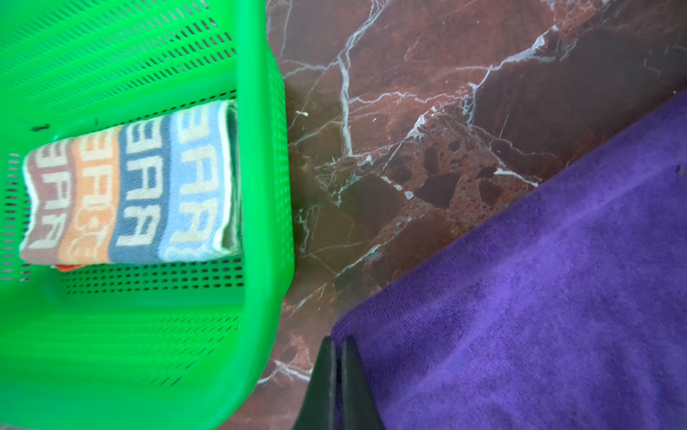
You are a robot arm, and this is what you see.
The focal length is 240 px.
Prompt: What distance is the point at (x=394, y=34) from the camera at, in cm?
Response: 19.3 cm

Prompt: how far apart the point at (x=161, y=117) and the point at (x=428, y=67)
Report lengths in cm.
Response: 23.1 cm

Prompt: Can you tell if the point at (x=65, y=197) is closer to the camera than the point at (x=337, y=356)? True or false?
Response: false

Prompt: Let me check the distance from the point at (x=179, y=164) to the point at (x=466, y=142). Report lengths in cm.
Response: 23.3 cm

Prompt: Depth of the point at (x=466, y=142) from the viewer, in cm?
Response: 17.3 cm

Prompt: How far does the camera sit from the point at (x=428, y=67), in cm?
Response: 18.4 cm

Prompt: From this vantage point, how far off is the point at (x=161, y=117), in cm?
Response: 21.6 cm

